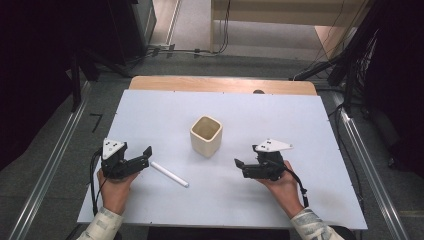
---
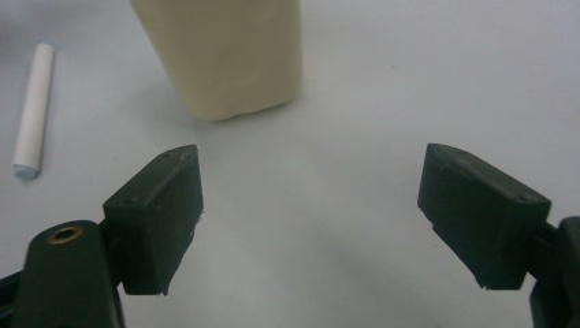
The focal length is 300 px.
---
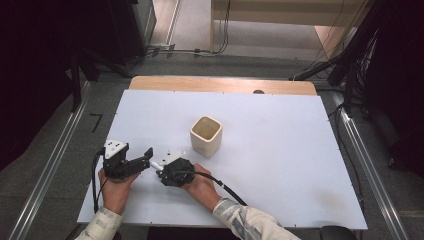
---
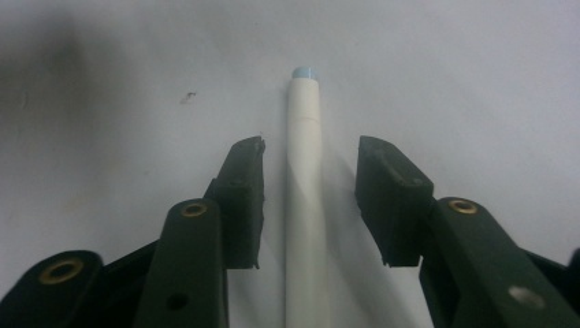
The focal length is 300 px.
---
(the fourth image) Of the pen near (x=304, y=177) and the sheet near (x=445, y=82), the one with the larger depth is the sheet.
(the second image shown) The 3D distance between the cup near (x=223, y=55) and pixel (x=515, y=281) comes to 0.151 m.
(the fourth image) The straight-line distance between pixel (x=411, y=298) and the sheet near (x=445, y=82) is 0.098 m.
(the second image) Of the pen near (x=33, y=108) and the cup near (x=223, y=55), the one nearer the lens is the cup.
